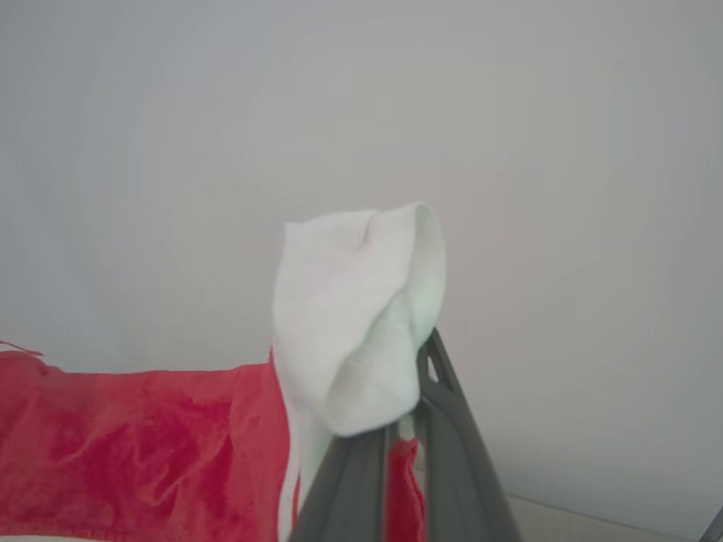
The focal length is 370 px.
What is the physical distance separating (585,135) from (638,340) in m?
0.268

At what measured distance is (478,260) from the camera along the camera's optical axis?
1.552 ft

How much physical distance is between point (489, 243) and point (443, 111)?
0.166 m

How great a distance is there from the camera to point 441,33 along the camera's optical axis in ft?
1.243

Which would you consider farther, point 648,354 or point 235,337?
point 235,337

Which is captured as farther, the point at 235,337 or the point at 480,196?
the point at 235,337

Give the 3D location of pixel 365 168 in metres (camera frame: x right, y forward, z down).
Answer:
(0.007, 0.476, -0.130)

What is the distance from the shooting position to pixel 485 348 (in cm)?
53.2

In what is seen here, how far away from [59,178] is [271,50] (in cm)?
51.5

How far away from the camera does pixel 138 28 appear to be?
1.693 feet

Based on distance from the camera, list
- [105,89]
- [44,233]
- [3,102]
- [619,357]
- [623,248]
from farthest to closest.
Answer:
1. [44,233]
2. [3,102]
3. [105,89]
4. [619,357]
5. [623,248]

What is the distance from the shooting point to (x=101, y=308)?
83.8cm

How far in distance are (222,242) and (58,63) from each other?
0.360 m

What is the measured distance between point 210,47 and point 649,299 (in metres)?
0.624

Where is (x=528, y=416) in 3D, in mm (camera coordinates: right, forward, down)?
(261, 561, 228)

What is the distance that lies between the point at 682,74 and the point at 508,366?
401 millimetres

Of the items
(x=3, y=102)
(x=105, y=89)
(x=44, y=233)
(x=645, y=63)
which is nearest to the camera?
(x=645, y=63)

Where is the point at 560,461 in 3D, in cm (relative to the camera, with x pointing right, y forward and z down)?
(32.4, 57.7, 31.2)

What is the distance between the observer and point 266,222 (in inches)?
22.80

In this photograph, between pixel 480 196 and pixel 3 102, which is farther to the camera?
pixel 3 102

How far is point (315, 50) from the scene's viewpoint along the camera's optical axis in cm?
43.8

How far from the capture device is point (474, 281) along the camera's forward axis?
0.489 metres

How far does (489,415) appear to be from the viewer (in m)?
0.588
